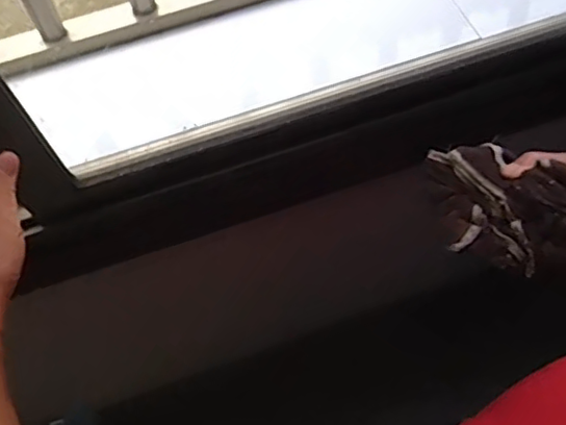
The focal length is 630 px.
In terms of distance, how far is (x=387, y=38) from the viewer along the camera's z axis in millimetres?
802

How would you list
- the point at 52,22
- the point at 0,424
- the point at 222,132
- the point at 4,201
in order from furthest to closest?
1. the point at 52,22
2. the point at 222,132
3. the point at 4,201
4. the point at 0,424

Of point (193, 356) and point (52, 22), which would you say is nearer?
point (52, 22)

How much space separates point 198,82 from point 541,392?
56.8 centimetres

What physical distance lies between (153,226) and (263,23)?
0.971ft

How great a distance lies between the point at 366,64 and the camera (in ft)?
2.666

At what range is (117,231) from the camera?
2.226 feet

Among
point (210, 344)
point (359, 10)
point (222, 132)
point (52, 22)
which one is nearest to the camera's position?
point (222, 132)

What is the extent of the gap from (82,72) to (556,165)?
21.10 inches

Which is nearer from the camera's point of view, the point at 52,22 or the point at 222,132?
the point at 222,132

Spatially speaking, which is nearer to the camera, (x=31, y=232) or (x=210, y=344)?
(x=31, y=232)

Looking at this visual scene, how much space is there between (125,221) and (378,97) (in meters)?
0.296

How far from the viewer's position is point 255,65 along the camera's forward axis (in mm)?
805

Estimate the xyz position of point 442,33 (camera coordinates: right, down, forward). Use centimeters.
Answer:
(19.9, -22.3, 78.5)

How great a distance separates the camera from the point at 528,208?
0.532 m

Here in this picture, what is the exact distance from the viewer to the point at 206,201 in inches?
26.33

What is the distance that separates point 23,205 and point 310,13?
426 millimetres

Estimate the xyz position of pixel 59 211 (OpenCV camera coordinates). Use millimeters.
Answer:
(-219, -1, 613)

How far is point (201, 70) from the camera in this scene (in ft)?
2.592

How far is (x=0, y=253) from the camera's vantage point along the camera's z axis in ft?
1.327

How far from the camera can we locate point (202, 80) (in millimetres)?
795

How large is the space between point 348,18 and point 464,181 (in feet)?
1.121

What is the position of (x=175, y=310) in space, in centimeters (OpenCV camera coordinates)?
(-20.5, 18.7, 119.6)
